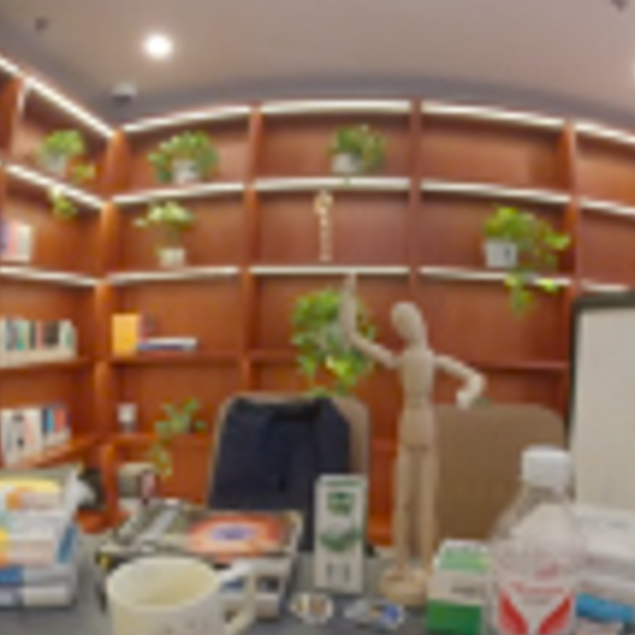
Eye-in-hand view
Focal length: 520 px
**Which is the closer of the two, point (406, 270) or point (8, 222)? Tell me briefly.**
Point (8, 222), I think.

**what is the distance from camera to point (115, 501) minus the distance to point (596, 471)
Use m. Tell me briefly.**
I'd say 1.37 m.

**How far off is point (2, 400) from whoever took this picture in m? Tell me briefly.**
Roughly 1.97 m from the viewpoint.

**Estimate the distance between the camera and point (163, 50). Use m. Tell me briefly.**
The camera is 2.14 m from point (163, 50).

**Check whether the distance from the camera to point (163, 210) exceeds 6.1 m. True or false?**
false

